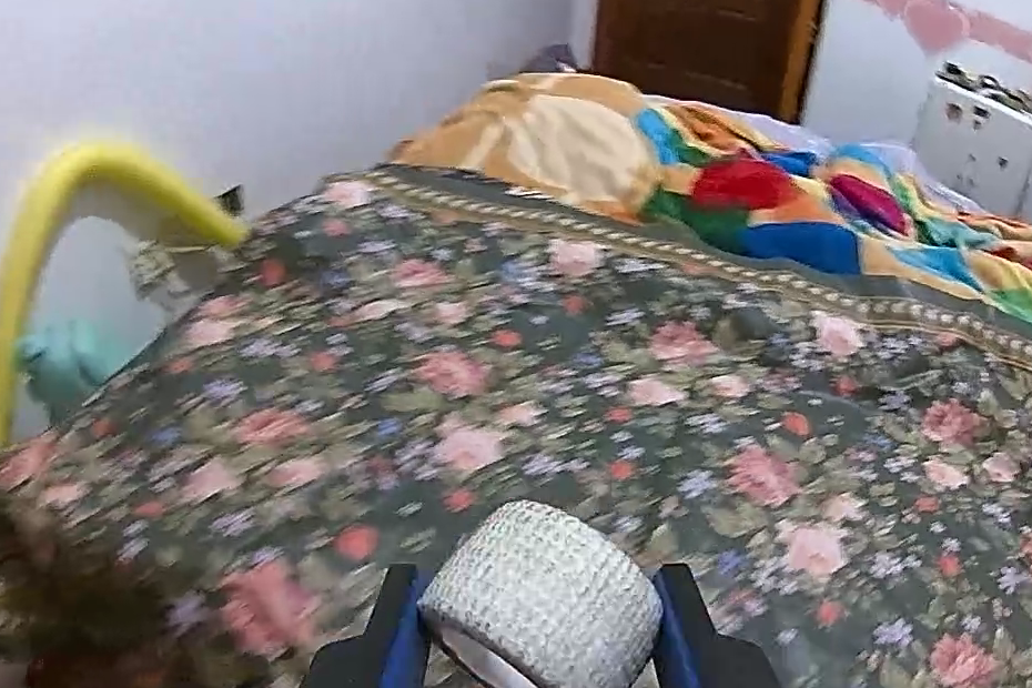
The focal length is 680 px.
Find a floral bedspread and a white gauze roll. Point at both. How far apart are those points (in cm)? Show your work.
Floral bedspread: at (420, 352), depth ~ 57.2 cm
White gauze roll: at (537, 602), depth ~ 9.1 cm
Offset in the image plane ~ 12.9 cm
Depth offset = 57.2 - 9.1 = 48.1 cm
Total distance = sqrt(offset in the image plane**2 + depth offset**2) = sqrt(12.9**2 + 48.1**2) = 49.8 cm
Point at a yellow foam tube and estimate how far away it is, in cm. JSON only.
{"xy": [124, 167], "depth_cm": 93.4}
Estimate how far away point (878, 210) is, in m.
0.921
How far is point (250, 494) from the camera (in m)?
0.420
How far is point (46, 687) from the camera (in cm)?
72.0
